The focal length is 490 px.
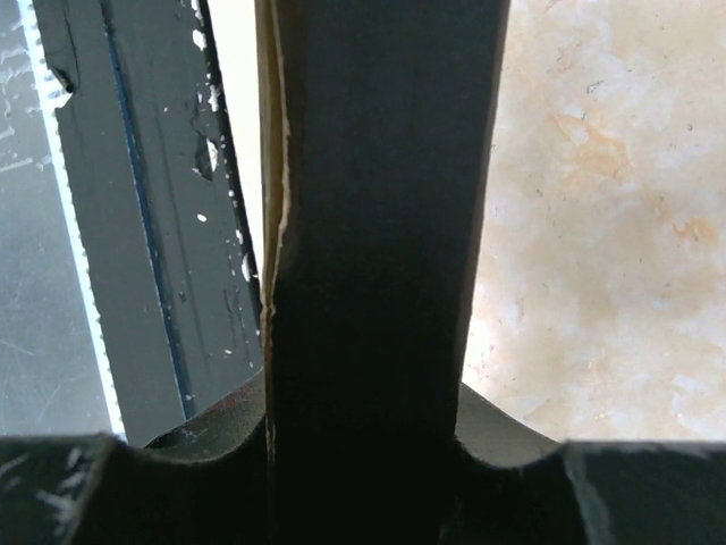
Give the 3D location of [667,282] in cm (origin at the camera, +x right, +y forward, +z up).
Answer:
(12.6, 19.9, -0.4)

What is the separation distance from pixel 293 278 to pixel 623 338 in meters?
0.192

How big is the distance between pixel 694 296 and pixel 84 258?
1.094 feet

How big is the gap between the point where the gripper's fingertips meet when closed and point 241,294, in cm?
14.6

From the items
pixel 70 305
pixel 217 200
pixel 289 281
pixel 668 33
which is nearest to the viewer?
pixel 289 281

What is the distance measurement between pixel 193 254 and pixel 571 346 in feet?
0.681

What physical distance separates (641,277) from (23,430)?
41.3 centimetres

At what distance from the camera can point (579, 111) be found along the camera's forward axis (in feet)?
0.666

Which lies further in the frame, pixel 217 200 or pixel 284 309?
pixel 217 200

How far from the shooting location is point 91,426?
333 mm

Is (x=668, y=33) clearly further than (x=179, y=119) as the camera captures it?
No

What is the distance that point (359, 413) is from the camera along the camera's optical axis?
6.5cm

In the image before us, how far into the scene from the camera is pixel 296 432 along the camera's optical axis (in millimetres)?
67

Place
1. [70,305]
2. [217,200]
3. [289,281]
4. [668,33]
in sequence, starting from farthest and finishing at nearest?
[70,305], [217,200], [668,33], [289,281]

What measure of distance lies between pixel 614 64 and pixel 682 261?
8.5 centimetres

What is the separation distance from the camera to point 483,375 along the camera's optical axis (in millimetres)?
233

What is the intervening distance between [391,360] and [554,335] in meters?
0.177

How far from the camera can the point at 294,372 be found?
6.5 centimetres

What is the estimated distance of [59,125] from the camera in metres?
0.303

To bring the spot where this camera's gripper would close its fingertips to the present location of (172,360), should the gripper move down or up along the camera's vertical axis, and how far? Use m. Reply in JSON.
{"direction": "down", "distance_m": 0.032}

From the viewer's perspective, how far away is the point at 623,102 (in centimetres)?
19.6

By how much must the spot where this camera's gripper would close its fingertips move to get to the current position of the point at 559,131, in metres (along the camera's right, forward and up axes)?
(0.085, 0.058, 0.082)

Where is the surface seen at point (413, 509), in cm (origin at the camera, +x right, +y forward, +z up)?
(0.7, 7.1, -3.5)

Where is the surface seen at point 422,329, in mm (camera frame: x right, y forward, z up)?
(8, 62, -7)

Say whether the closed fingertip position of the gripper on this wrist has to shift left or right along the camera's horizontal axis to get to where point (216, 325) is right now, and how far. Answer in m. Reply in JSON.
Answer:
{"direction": "left", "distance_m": 0.084}

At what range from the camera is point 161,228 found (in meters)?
0.291
